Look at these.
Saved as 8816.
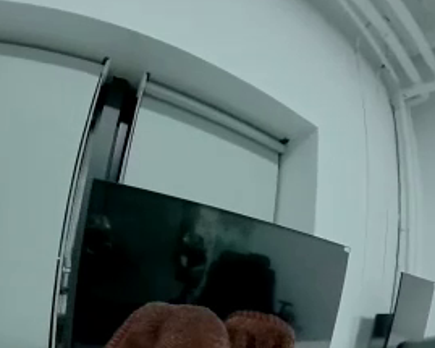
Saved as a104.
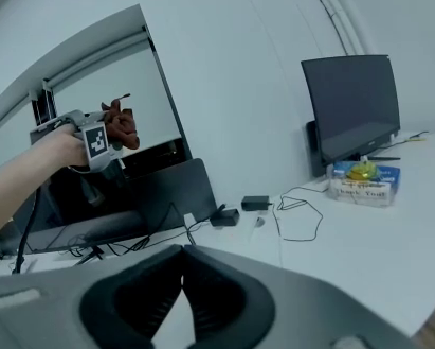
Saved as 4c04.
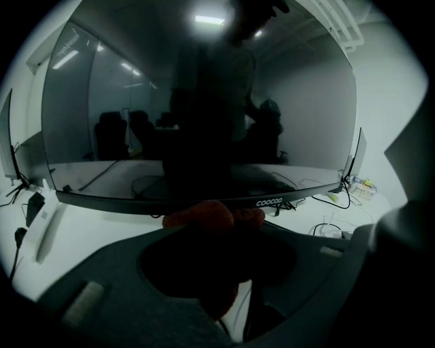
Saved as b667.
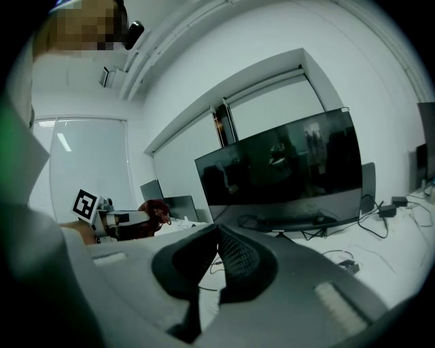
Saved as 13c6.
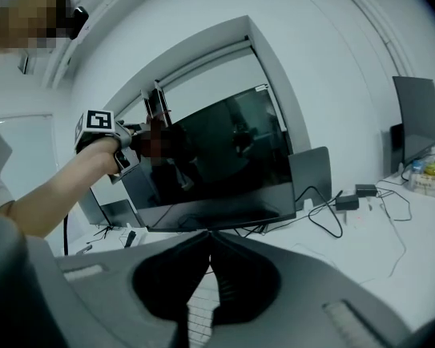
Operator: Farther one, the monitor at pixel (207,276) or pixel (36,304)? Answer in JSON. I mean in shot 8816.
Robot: {"result": "pixel (36,304)"}
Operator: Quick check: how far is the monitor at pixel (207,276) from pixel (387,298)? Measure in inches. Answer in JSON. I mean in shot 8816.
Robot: {"result_in": 64.2}
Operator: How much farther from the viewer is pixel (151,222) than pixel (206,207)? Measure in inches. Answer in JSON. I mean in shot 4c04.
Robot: {"result_in": 3.3}
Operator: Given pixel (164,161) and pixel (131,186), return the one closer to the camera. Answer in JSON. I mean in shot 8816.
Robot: {"result": "pixel (131,186)"}
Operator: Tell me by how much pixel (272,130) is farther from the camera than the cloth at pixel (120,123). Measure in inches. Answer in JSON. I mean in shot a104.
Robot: {"result_in": 16.3}
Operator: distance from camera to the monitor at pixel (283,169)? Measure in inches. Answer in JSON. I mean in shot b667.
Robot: {"result_in": 11.2}
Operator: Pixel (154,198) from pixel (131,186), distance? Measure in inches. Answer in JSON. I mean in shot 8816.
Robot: {"result_in": 1.5}
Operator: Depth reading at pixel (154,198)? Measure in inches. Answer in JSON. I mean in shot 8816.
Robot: {"result_in": 14.2}
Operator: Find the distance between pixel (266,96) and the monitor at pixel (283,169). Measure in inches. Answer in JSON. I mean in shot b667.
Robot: {"result_in": 27.9}
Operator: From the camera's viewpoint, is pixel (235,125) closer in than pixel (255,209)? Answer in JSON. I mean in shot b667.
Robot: {"result": false}
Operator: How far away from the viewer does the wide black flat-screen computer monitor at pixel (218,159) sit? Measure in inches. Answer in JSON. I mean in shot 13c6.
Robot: {"result_in": 12.2}
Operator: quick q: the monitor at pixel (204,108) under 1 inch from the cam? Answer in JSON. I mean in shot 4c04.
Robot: {"result": false}
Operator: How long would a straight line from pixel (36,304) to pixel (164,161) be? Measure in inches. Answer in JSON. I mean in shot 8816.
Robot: {"result_in": 25.0}
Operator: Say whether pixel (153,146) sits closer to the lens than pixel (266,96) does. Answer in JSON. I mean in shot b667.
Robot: {"result": false}
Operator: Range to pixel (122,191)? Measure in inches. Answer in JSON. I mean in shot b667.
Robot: {"result_in": 45.3}
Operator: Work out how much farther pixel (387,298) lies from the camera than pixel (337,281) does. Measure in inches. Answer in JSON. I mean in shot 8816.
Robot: {"result_in": 31.0}
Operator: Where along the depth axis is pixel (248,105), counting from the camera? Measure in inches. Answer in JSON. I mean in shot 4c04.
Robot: {"result_in": 2.8}
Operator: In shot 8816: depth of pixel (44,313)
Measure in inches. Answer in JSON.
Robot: {"result_in": 19.6}
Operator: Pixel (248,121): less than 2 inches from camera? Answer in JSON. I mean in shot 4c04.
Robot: {"result": false}
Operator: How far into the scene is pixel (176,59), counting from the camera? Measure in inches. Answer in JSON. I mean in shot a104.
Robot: {"result_in": 21.7}
